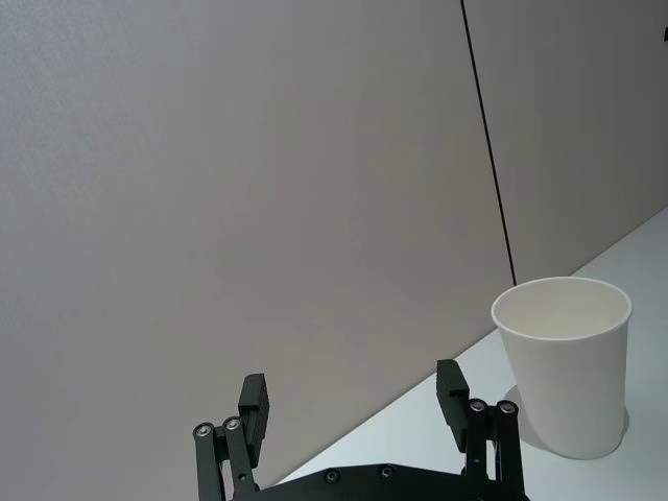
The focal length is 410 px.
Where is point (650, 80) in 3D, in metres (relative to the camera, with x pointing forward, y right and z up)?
(0.618, 0.478, 0.248)

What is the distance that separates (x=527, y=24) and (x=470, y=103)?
5.32 inches

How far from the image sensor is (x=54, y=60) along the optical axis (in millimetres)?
256

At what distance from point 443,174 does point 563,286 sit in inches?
6.67

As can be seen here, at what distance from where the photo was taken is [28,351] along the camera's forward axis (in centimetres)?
25.8

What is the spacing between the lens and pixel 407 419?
37.4 centimetres

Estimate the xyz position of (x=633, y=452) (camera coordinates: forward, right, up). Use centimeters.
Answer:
(28.2, 20.6, -14.4)

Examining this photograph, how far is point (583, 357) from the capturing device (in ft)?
0.818

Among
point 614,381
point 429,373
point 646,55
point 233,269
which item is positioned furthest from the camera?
point 646,55

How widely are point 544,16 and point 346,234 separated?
372mm

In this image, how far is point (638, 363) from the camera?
36.4 cm

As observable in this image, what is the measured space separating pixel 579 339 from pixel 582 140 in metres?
0.403

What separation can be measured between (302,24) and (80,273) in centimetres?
25.4

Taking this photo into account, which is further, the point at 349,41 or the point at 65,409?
the point at 349,41

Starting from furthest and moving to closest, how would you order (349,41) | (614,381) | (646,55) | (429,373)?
(646,55) → (429,373) → (349,41) → (614,381)

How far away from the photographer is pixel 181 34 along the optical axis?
291mm

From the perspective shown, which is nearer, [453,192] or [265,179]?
[265,179]

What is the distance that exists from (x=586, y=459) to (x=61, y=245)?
38.3cm

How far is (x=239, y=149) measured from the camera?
318mm

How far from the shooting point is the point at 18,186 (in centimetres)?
25.1

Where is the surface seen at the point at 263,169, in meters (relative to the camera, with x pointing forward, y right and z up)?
(0.329, -0.058, 0.060)

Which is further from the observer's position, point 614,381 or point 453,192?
point 453,192

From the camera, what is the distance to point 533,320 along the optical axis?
1.037 feet
